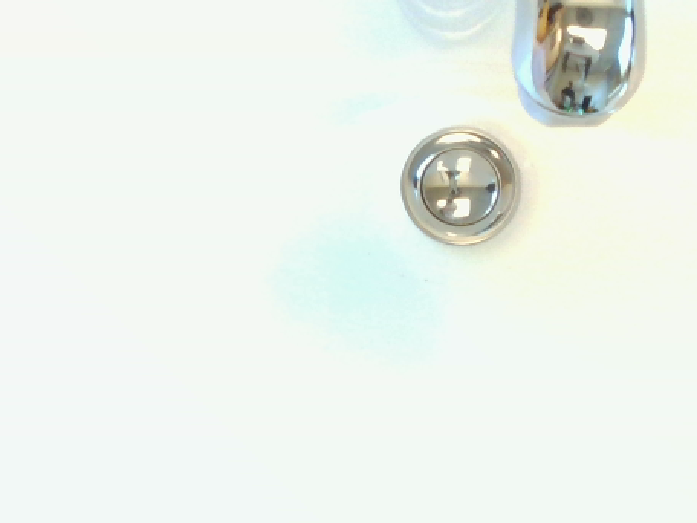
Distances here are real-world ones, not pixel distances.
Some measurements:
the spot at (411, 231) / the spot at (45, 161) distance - 19.9 cm.
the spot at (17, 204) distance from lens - 48.8 cm.
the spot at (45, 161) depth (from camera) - 48.9 cm.
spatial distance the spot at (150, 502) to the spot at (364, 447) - 11.4 cm.
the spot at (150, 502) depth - 47.8 cm.
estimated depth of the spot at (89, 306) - 48.5 cm.
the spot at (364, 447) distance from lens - 47.9 cm.
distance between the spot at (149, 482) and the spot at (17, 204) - 16.2 cm.
